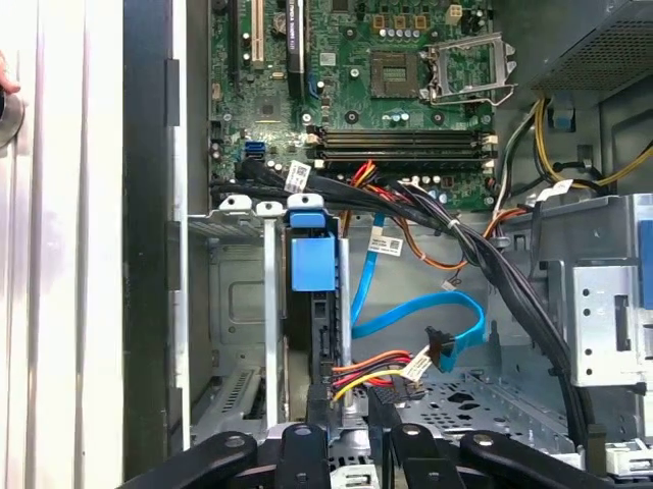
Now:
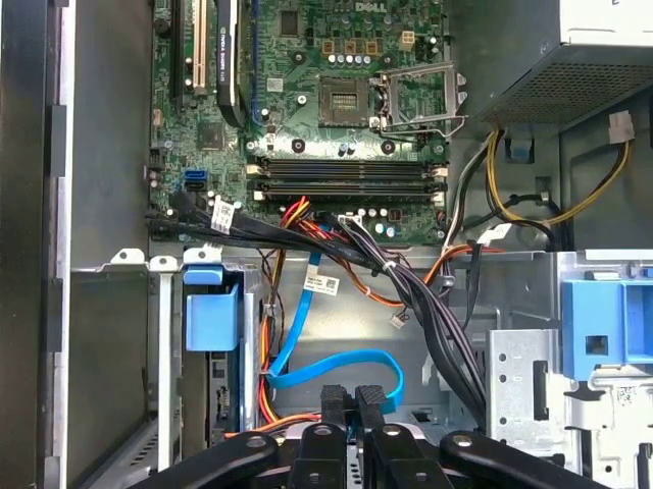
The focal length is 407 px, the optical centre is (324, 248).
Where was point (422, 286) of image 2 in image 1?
[487, 243]
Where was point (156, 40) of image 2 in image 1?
[213, 17]
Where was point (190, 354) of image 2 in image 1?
[294, 294]
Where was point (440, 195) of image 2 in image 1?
[491, 161]
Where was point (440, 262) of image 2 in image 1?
[493, 225]
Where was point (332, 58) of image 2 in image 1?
[382, 32]
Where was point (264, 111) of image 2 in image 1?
[320, 84]
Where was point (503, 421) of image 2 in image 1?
[588, 352]
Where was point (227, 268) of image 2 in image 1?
[327, 213]
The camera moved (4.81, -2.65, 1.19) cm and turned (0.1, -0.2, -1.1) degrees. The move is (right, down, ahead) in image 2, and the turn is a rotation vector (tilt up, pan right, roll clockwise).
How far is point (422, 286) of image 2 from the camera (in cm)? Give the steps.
Same point in image 1: (487, 243)
Lens distortion: small
Without the rotation = (487, 243) rotated by (-0.1, 0.2, 1.1) degrees = (489, 247)
Parallax in x = 489 - 422 = 67 px
Pixels from centre = 489 - 324 = 165 px
Depth = (focal length * move right - pixels from centre * move ahead) / parallax = (407 * 4.81 - 165 * 1.19) / 67 = (1957.67 - 196.35) / 67 = 1761.32 / 67 = 26.3 cm
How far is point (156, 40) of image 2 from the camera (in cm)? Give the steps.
Same point in image 1: (213, 17)
Lens distortion: small
Without the rotation = (213, 17) rotated by (-0.1, 0.2, 1.1) degrees = (219, 16)
Parallax in x = 219 - 156 = 63 px
Pixels from centre = 219 - 324 = -105 px
Depth = (focal length * move right - pixels from centre * move ahead) / parallax = (407 * 4.81 - (-105) * 1.19) / 63 = (1957.67 - (-124.95)) / 63 = 2082.62 / 63 = 33.1 cm
